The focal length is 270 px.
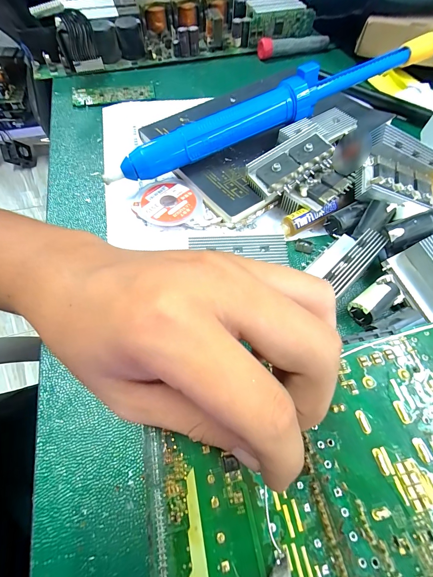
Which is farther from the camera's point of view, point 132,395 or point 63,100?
point 63,100

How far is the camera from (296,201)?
213mm

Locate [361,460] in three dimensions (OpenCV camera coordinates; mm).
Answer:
(63, 75, 117)

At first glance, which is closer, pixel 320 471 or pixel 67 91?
pixel 320 471

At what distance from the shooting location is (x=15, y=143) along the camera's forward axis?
131.0 centimetres

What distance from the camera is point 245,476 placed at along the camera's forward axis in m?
0.11

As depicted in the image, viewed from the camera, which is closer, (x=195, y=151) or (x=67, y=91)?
(x=195, y=151)

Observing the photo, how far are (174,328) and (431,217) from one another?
195 mm

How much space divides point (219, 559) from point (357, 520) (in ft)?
0.18

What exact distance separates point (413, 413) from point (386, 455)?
25mm

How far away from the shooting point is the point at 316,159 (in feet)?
0.68

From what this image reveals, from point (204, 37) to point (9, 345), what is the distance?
48.3 cm

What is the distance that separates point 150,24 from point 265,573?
0.54 m

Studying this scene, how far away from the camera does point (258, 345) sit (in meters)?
0.09

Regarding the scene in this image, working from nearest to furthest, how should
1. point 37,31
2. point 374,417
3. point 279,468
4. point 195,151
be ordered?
point 279,468
point 374,417
point 195,151
point 37,31

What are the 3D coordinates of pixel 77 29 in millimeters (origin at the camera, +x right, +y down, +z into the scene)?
(-150, -279, 290)

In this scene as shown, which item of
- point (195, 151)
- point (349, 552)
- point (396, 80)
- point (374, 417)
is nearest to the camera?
point (349, 552)

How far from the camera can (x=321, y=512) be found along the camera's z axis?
108mm

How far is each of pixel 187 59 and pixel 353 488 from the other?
45.5 cm

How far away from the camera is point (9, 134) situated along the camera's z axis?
1268 millimetres

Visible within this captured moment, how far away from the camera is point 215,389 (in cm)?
7.1

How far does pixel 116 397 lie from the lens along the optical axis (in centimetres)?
10.1

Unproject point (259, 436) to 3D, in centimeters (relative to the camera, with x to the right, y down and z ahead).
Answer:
(1.1, 4.0, 7.3)
